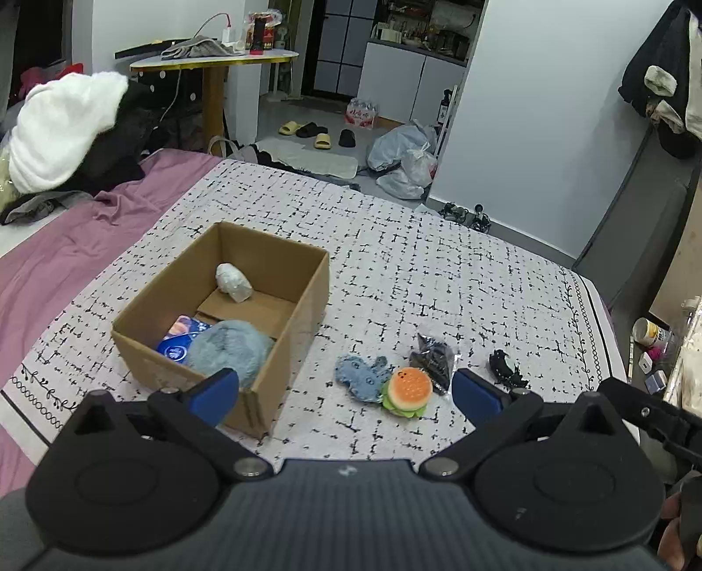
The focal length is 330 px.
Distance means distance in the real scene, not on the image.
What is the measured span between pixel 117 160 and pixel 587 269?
6.350ft

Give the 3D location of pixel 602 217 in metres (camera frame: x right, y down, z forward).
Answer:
(1.305, -0.386, 1.251)

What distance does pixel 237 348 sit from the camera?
0.920ft

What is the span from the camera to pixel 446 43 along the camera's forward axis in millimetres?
2007

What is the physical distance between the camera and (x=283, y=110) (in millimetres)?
2480

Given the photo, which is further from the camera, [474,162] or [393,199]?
[393,199]

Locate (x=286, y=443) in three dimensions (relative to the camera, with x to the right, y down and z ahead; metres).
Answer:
(-0.057, 0.143, 0.283)

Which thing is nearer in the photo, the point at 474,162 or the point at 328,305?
the point at 328,305

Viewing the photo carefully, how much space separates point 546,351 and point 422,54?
2474 millimetres

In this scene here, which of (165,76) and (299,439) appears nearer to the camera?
(299,439)

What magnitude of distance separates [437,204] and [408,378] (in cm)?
135.4

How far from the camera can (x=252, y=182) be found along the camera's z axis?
0.646 m

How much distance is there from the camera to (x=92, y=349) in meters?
0.312

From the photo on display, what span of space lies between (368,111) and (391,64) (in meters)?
0.454

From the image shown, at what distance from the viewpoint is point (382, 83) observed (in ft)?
7.340

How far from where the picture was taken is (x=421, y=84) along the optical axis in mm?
2138

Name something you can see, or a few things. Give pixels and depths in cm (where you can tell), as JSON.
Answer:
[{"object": "grey-blue fluffy ball", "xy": [228, 349], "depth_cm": 28.2}, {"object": "yellow-rimmed bench", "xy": [215, 59], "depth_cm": 62.9}, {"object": "cardboard box", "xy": [303, 316], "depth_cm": 31.2}, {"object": "blue printed pack", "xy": [182, 338]}, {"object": "bed", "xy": [439, 281], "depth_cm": 50.6}, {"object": "black packet", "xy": [432, 358], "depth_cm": 35.6}]

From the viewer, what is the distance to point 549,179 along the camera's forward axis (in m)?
1.264
